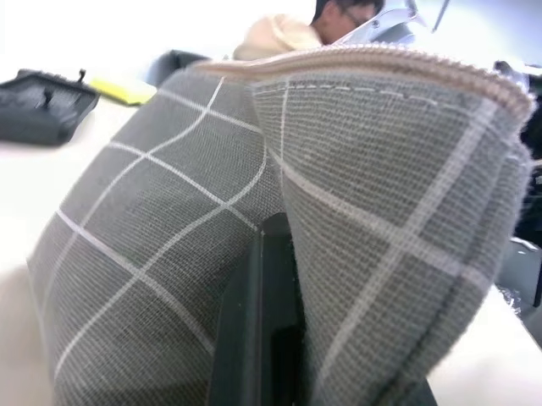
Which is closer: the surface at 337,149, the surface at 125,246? surface at 337,149
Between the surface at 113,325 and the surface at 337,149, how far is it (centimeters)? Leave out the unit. 6.7
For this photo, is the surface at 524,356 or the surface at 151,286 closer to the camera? surface at 151,286
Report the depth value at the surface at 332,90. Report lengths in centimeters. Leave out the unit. 6.6
